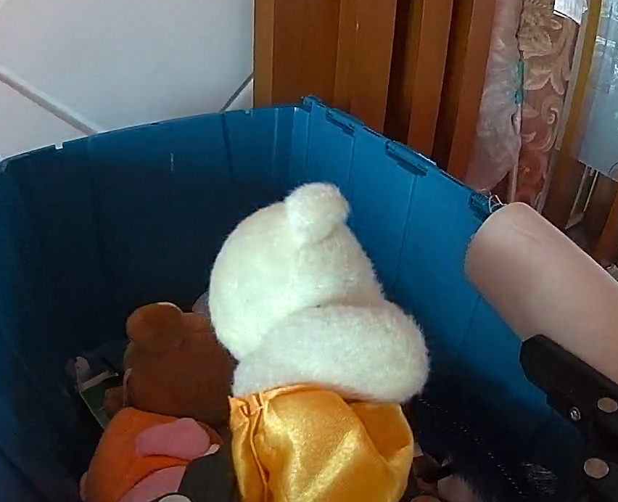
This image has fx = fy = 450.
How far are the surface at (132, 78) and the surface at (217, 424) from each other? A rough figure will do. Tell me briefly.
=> Straight line: 51 cm.
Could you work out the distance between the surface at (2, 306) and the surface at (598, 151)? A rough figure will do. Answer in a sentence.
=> I get 139 cm.
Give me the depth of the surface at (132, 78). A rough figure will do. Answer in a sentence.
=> The depth is 60 cm.
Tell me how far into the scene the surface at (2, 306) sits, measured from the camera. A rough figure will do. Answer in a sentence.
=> I'd estimate 28 cm.
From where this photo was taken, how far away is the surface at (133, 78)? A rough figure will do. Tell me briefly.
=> Somewhere near 60 cm.
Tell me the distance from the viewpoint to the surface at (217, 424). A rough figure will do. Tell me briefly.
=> Close to 34 cm.
